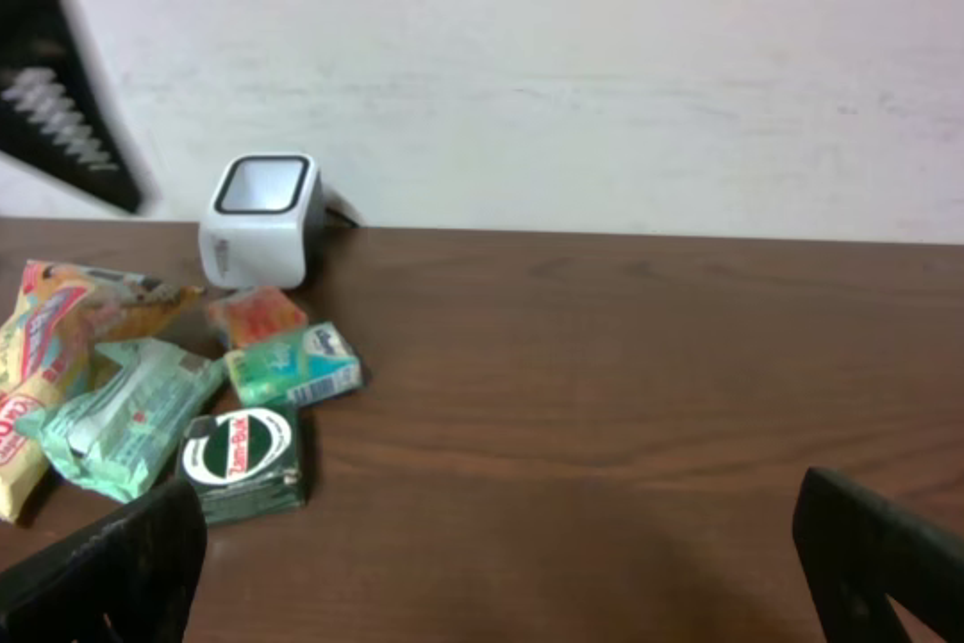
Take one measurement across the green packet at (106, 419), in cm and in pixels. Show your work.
True size ≈ 9.3 cm
Opposite edges: (68, 477), (160, 341)
Size in the image = sqrt((160 - 68)^2 + (477 - 341)^2) = 164 px
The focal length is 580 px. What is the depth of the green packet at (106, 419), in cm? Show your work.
Depth = focal length * true size / size in the image = 580 * 9.3 / 164 = 32.9 cm
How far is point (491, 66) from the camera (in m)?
0.529
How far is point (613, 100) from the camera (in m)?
0.535
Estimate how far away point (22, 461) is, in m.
0.293
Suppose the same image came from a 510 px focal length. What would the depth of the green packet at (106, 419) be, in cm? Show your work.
Depth = focal length * true size / size in the image = 510 * 9.3 / 164 = 28.9 cm
